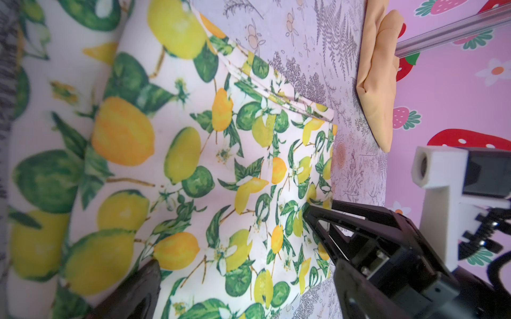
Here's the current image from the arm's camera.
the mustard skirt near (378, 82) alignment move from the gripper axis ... Right: 0.223 meters and up: 0.072 meters
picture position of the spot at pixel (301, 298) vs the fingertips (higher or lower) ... Lower
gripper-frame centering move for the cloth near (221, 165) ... Left: 0.016 meters and up: 0.039 meters
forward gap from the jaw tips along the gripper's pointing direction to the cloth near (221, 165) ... 0.037 meters
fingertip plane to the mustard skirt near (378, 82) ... 0.262 meters
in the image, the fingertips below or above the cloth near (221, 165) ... Below
